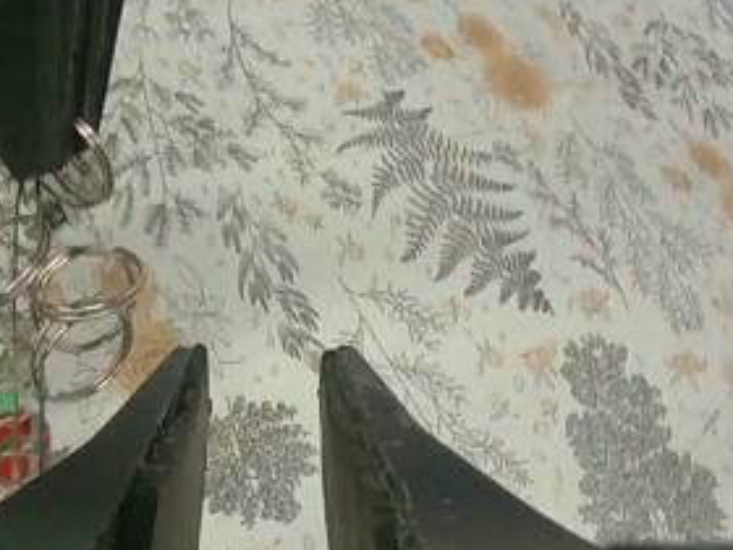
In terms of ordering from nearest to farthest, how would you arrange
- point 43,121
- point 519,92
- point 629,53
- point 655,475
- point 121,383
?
point 43,121, point 121,383, point 655,475, point 519,92, point 629,53

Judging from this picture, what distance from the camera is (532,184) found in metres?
0.606

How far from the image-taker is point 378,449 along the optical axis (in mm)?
104

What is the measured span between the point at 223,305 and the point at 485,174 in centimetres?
19.1

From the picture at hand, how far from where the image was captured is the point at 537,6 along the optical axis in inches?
27.31

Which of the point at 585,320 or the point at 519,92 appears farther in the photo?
the point at 519,92

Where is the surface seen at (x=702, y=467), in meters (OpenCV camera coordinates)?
(0.173, 0.099, 0.550)

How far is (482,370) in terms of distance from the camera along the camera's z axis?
1.718 feet

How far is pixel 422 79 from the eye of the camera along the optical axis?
612 millimetres

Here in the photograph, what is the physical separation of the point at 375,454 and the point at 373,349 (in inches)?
15.76

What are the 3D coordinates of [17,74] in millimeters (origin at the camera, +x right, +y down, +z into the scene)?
(-63, -36, 179)

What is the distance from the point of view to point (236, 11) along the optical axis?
57.9cm

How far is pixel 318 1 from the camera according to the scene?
0.610m

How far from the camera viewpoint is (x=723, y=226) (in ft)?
2.150

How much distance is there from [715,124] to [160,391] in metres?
0.648

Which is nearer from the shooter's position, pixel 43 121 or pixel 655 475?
pixel 43 121

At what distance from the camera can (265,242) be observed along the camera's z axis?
0.508m

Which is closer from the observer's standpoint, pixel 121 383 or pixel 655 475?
pixel 121 383

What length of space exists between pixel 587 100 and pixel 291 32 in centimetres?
20.0

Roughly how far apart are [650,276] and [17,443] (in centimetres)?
37.0

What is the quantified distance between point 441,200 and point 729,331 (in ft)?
0.613

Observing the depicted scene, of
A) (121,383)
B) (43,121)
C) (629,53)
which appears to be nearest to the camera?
(43,121)

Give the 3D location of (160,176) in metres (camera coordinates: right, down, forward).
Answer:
(-0.102, -0.049, 0.502)
